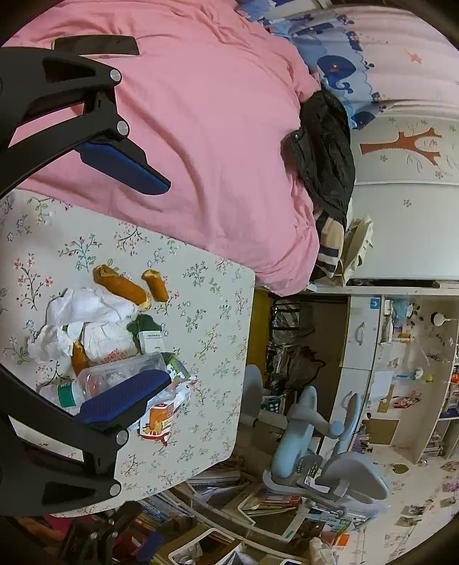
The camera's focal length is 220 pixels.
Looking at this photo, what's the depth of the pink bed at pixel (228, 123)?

The depth is 315 millimeters.

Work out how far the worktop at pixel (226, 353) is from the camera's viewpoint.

I'd estimate 449 millimeters.

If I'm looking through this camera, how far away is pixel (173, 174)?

About 258 millimeters from the camera.

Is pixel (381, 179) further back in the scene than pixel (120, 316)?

yes

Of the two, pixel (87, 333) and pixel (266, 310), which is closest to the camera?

Pixel (87, 333) is nearer the lens.

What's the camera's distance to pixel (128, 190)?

Close to 232 millimeters.

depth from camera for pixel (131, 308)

218 millimeters.

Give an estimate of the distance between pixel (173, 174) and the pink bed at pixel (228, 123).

Roughly 168 millimeters in a straight line.

